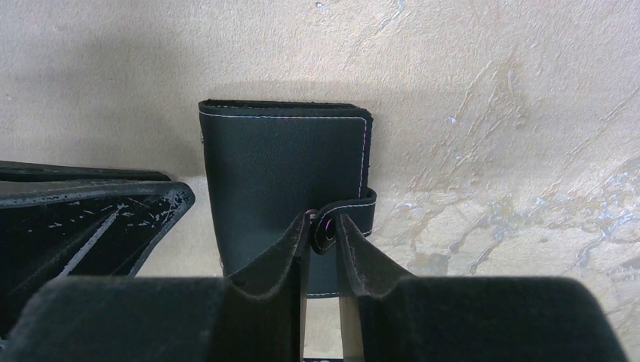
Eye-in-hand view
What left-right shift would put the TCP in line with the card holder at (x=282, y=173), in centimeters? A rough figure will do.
Left by 2 cm
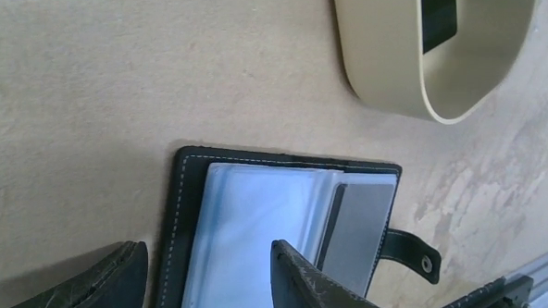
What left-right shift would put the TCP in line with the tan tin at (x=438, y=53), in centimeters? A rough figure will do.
Right by 13 cm
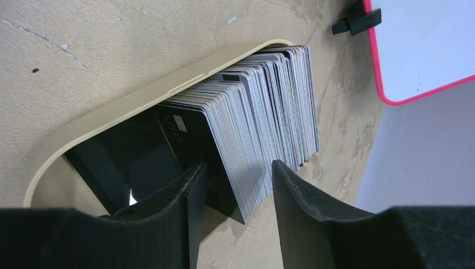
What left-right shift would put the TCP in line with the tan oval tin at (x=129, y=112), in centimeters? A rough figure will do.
Left by 5 cm
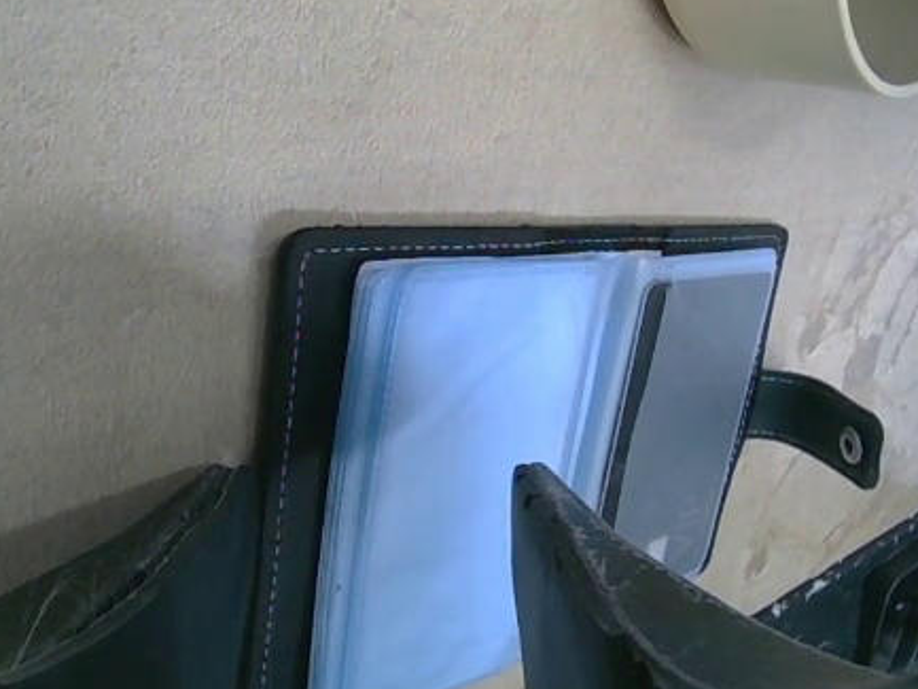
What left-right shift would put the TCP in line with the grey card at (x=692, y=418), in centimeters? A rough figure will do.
Right by 7 cm
